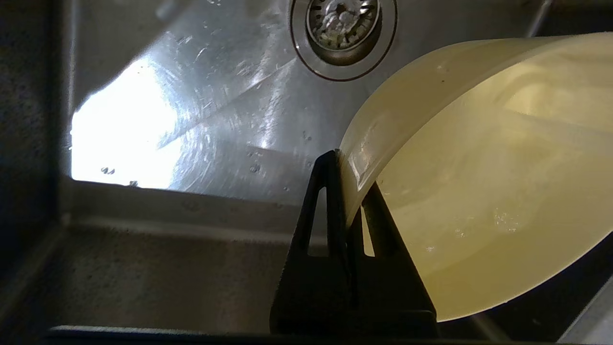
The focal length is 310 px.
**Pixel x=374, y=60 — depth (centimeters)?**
36.0

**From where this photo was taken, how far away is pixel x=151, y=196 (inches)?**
13.6

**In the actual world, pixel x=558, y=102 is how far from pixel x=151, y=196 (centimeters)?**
35.5

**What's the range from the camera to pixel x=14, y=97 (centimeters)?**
21.7

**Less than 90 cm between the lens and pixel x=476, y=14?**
yes

